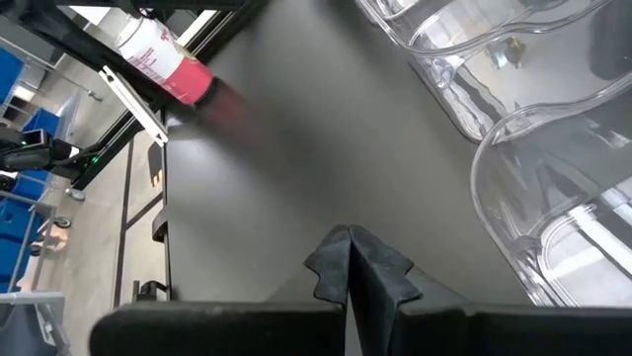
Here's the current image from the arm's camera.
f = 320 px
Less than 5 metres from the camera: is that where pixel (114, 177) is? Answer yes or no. Yes.
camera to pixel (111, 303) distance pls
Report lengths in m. Approx. 1.91 metres.
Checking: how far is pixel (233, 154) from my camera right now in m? Approx. 0.38 metres.
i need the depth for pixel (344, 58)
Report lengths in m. Approx. 0.34 metres.
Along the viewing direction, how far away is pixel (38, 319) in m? Approx. 1.33 metres.
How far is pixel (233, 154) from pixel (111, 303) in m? Approx. 2.06 metres.
